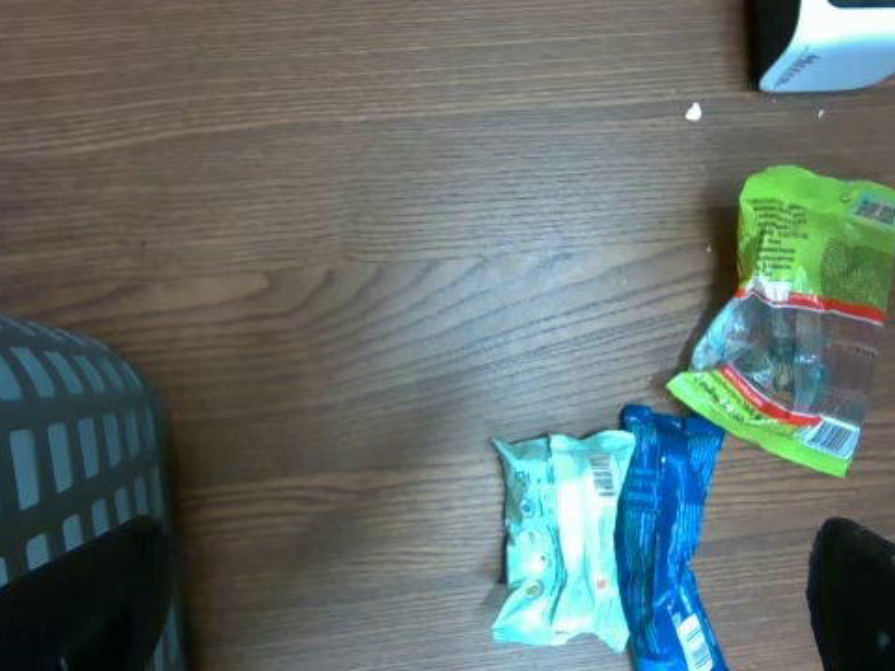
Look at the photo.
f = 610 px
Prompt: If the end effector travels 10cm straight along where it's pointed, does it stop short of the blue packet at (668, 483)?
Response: Yes.

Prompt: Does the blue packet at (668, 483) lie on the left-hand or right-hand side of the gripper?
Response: Right.

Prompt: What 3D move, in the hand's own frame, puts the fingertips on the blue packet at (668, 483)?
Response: Right: 11.0cm, down: 16.2cm and forward: 21.1cm.

